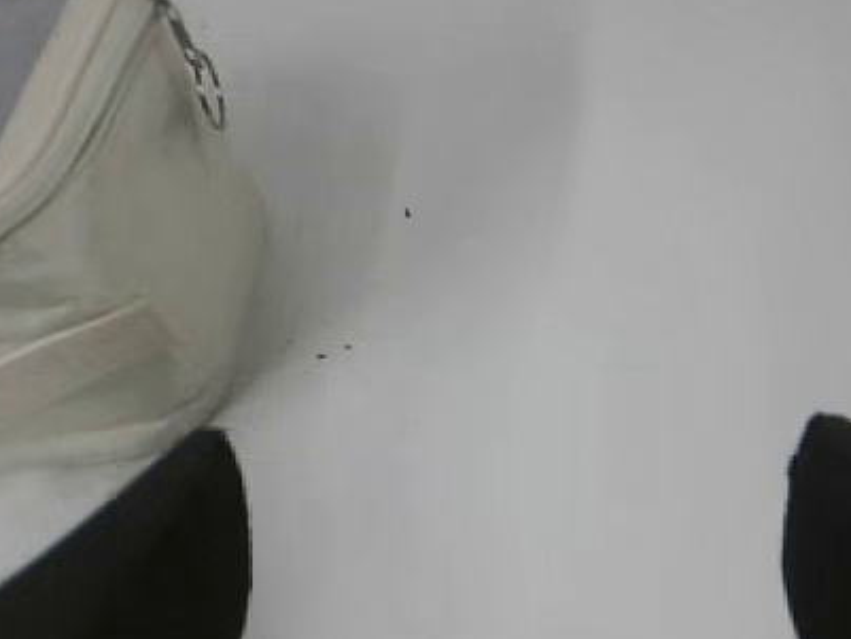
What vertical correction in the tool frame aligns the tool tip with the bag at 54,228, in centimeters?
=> It's 3.0 centimeters down in the gripper's frame.
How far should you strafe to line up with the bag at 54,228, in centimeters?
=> Just about 12.4 centimeters left.
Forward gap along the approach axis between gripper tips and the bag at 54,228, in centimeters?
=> Approx. 17.3 centimeters.
